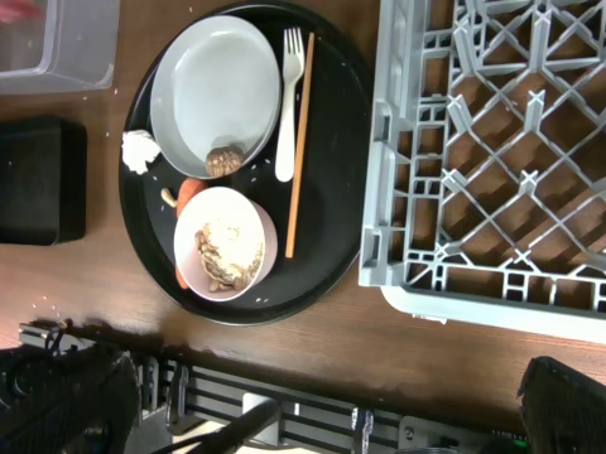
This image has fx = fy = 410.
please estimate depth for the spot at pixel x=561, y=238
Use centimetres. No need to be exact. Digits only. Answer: 33
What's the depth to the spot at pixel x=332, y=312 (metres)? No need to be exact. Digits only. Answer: 0.43
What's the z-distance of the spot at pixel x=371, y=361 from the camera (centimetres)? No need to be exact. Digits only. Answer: 41
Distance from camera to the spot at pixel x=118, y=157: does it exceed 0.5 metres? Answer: yes
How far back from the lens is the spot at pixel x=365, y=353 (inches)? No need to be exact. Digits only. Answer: 16
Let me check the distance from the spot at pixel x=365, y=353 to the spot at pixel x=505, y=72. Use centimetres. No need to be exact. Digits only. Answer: 29
